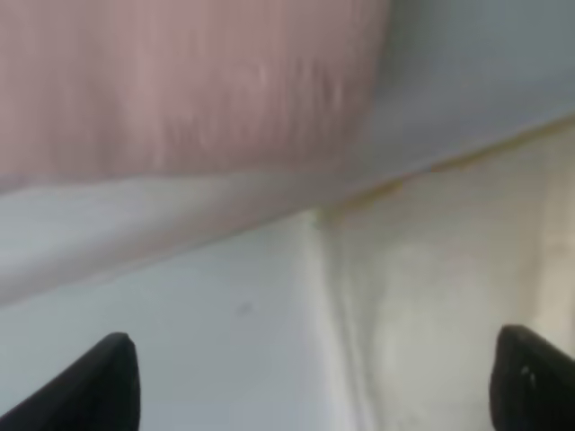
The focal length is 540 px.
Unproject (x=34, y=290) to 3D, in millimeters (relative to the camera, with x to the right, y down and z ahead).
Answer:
(-65, 18, 138)

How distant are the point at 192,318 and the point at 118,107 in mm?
81

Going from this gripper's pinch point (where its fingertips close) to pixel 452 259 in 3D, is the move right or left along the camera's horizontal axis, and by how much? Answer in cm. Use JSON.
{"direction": "right", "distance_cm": 4.8}

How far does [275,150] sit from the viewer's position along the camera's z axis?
0.346 ft

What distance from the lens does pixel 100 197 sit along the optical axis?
0.435 ft

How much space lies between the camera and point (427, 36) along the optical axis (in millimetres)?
139

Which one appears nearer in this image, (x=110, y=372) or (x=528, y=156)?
(x=110, y=372)

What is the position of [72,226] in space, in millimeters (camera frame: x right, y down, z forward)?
(-54, 2, 134)

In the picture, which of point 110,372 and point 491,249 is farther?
point 491,249

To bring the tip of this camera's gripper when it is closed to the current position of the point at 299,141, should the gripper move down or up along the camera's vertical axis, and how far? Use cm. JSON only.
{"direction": "up", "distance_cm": 4.5}

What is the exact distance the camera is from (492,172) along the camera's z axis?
167 millimetres

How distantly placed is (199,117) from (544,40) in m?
0.11

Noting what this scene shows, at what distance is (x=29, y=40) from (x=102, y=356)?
5.9 centimetres

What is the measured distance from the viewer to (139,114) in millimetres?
92

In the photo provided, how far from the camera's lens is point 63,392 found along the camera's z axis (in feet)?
0.31

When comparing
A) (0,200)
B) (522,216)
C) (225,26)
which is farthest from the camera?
(522,216)

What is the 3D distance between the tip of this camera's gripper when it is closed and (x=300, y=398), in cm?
6.5

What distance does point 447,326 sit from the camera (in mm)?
189

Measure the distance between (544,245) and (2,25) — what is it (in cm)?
17.1

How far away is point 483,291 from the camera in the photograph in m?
0.19

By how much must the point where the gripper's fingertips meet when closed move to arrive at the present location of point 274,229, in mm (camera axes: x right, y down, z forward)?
(-8, -27, 28)

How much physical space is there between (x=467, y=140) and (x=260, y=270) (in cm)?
7.1

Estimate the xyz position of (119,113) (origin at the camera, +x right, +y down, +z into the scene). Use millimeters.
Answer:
(-29, -17, 91)

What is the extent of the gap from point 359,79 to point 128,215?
6.8 cm

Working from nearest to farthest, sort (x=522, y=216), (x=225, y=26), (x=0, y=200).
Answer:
(x=225, y=26) < (x=0, y=200) < (x=522, y=216)

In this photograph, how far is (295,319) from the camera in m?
0.17
